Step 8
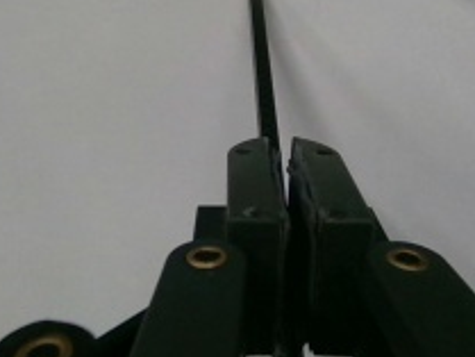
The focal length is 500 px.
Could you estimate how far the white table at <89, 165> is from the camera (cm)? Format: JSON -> {"estimate_cm": 18.7}
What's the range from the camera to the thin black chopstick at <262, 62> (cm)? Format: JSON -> {"estimate_cm": 18.4}
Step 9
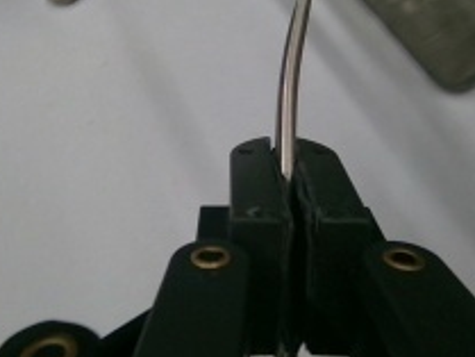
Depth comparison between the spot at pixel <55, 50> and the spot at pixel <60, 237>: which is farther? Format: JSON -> {"estimate": "spot at pixel <55, 50>"}
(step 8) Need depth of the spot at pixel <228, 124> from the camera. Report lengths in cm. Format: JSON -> {"estimate_cm": 18.6}
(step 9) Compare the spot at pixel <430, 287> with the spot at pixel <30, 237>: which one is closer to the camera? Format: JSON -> {"estimate": "spot at pixel <430, 287>"}
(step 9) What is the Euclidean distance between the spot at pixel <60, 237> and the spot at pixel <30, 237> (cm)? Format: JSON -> {"estimate_cm": 1.2}
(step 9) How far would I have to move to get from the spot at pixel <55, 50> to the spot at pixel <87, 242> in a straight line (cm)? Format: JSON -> {"estimate_cm": 9.3}
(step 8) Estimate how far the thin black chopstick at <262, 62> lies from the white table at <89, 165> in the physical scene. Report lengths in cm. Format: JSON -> {"estimate_cm": 7.6}
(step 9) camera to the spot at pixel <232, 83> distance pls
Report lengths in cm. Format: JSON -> {"estimate_cm": 20.6}
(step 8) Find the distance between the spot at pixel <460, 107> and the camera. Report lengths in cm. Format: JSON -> {"estimate_cm": 17.2}
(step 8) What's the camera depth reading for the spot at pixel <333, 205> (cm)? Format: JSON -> {"estimate_cm": 7.7}
